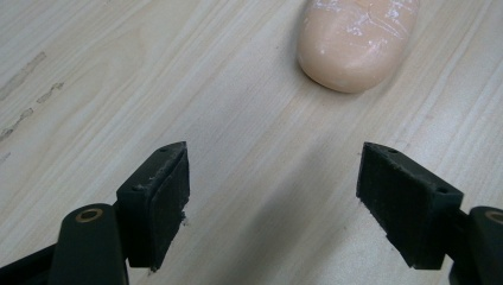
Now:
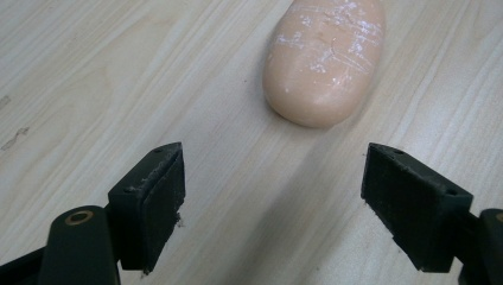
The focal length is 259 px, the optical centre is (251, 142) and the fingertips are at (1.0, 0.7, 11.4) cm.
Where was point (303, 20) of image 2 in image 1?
out of view
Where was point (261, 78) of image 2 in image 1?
[295, 42]
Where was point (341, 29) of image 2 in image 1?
out of view
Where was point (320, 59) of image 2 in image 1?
[357, 23]
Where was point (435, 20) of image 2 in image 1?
out of view
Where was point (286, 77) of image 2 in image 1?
[322, 39]
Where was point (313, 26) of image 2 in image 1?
out of view
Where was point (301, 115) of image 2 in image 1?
[335, 77]
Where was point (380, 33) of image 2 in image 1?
[416, 2]
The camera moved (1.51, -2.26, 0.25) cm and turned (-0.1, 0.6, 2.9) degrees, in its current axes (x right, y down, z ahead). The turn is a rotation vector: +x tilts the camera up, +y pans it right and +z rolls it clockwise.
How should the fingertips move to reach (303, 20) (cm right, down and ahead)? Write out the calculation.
Match in image 1: out of view, so can't triangulate
Estimated depth ≈ 13.7 cm
Right of the camera = (x − centre x) × depth ÷ focal length = (303 − 251) × 13.7 ÷ 259 = 2.8 cm
Down from the camera = (y − centre y) × depth ÷ focal length = (20 − 142) × 13.7 ÷ 259 = -6.5 cm
Offset = (right, down, depth) − fingertips = (2.8, -6.5, 13.7) − (1.0, 0.7, 11.4) = (1.8, -7.2, 2.3) cm
Is that point where the fingertips would close? no
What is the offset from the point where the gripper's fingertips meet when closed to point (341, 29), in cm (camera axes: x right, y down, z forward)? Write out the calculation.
Match in image 1: out of view, so can't triangulate
Estimated depth ≈ 13.4 cm
Right of the camera = (x − centre x) × depth ÷ focal length = (341 − 251) × 13.4 ÷ 259 = 4.7 cm
Down from the camera = (y − centre y) × depth ÷ focal length = (29 − 142) × 13.4 ÷ 259 = -5.8 cm
Offset = (right, down, depth) − fingertips = (4.7, -5.8, 13.4) − (1.0, 0.7, 11.4) = (3.7, -6.5, 2.0) cm
Is that point where the fingertips would close? no
